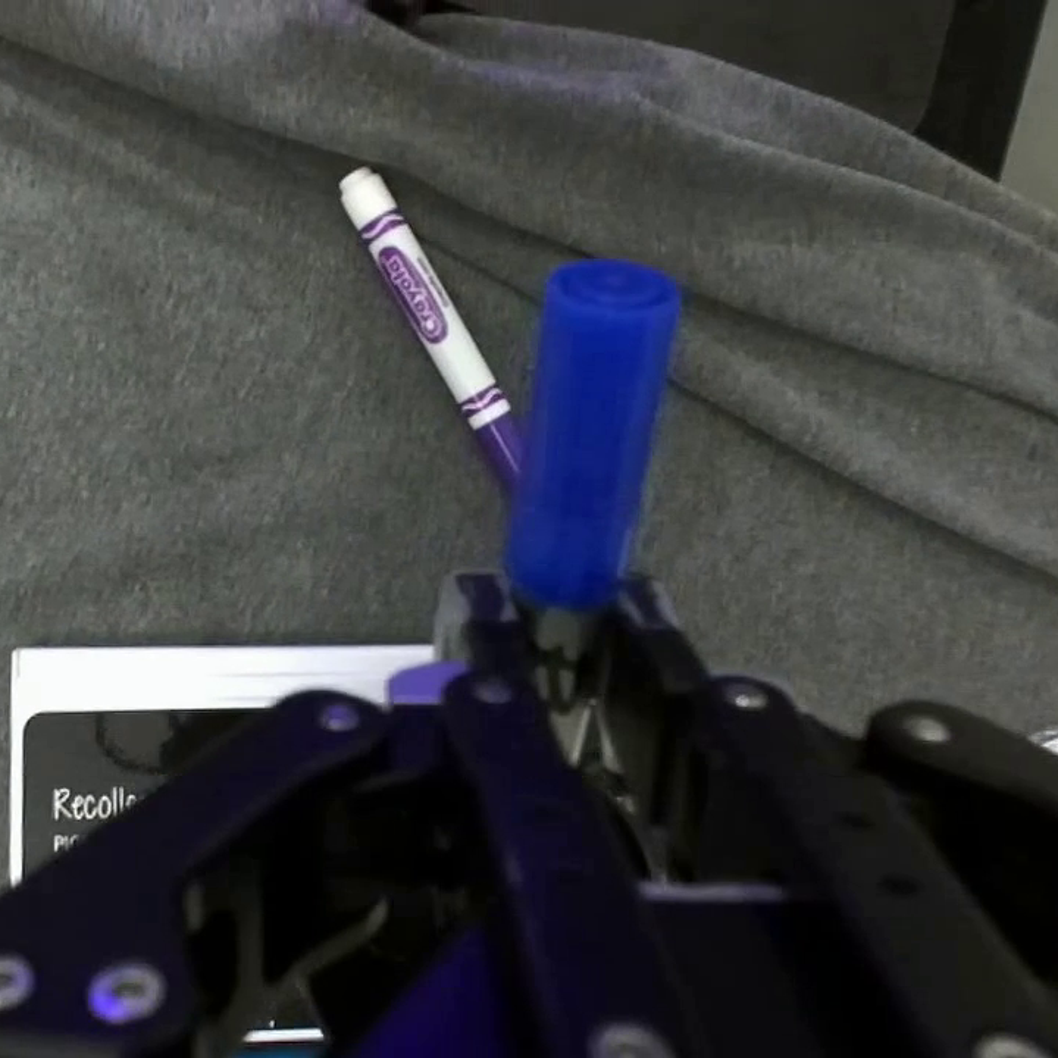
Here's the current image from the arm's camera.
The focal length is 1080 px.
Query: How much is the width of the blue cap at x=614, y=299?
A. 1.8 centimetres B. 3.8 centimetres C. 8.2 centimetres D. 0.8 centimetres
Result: A.
